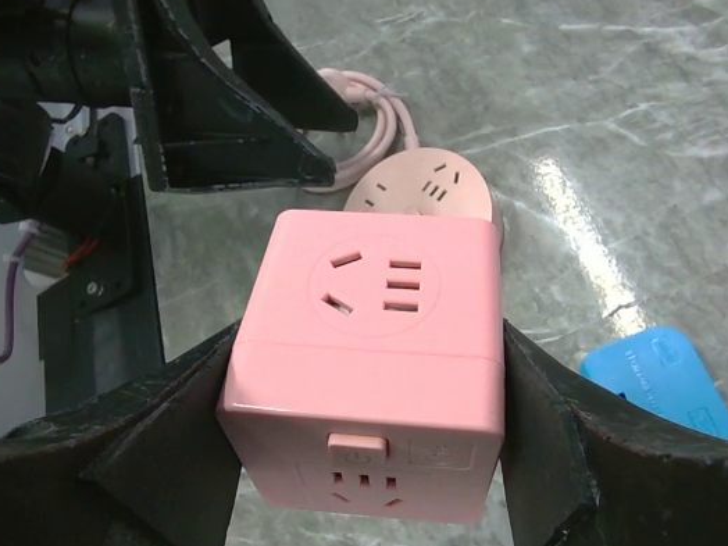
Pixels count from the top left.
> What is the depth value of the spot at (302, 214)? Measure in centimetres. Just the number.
14.3
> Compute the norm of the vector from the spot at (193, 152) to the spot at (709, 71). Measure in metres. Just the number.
0.298
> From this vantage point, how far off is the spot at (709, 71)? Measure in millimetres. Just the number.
312
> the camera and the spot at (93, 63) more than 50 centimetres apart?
no
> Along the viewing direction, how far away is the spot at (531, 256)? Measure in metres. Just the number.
0.326
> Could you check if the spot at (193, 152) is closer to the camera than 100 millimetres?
no
